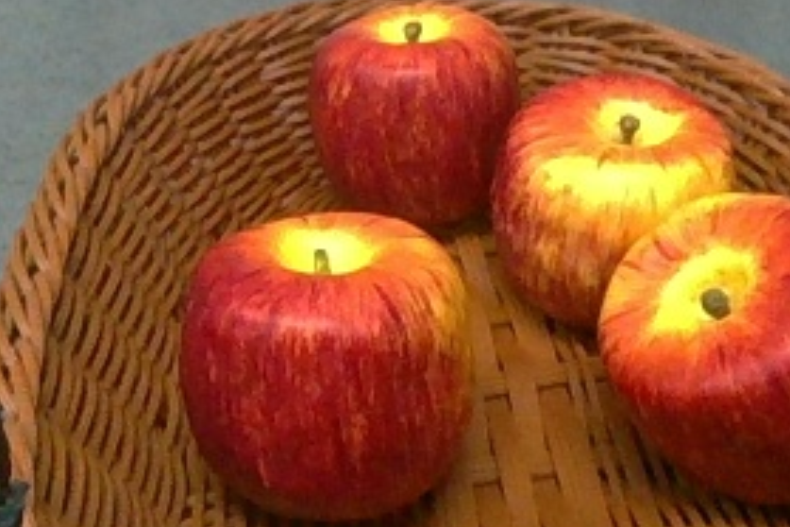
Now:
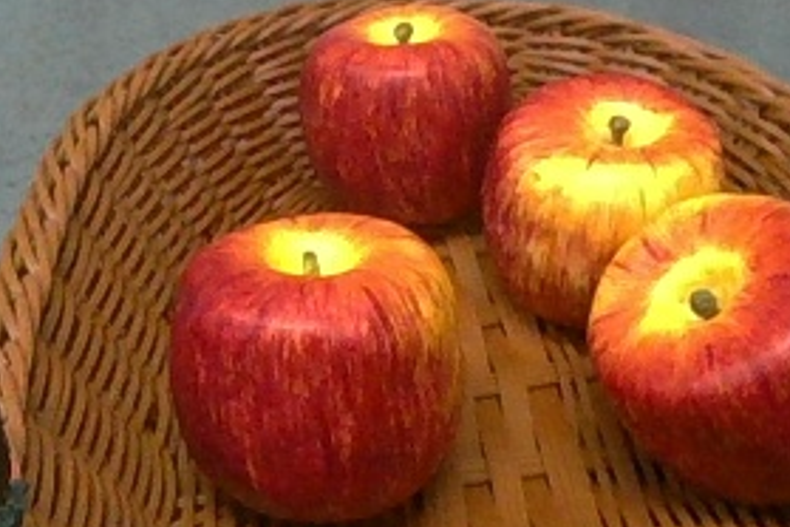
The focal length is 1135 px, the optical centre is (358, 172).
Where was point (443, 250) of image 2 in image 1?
[452, 249]
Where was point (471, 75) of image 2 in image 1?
[480, 73]
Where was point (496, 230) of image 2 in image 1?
[506, 229]
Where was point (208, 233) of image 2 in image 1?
[216, 231]
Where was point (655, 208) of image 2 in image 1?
[666, 207]
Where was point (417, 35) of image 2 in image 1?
[426, 34]
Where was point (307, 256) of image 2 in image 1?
[318, 254]
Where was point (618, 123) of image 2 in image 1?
[628, 122]
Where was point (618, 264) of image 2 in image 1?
[629, 264]
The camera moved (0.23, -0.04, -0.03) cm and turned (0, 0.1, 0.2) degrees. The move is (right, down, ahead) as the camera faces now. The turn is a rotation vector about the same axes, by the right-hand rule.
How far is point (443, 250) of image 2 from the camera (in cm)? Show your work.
Match in image 1: (452, 249)
Lens distortion: small
With the camera's turn undone = (452, 249) rotated by (0, -0.1, -0.2) degrees = (450, 249)
Shift in x = 450 - 443 = 7 px, too small to triangulate
Depth by eye ~ 37.1 cm
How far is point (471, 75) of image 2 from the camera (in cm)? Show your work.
Match in image 1: (480, 73)
Lens distortion: small
With the camera's turn undone = (480, 73) rotated by (0, -0.1, -0.2) degrees = (478, 73)
Shift in x = 478 - 471 = 7 px, too small to triangulate
Depth by eye ~ 34.9 cm
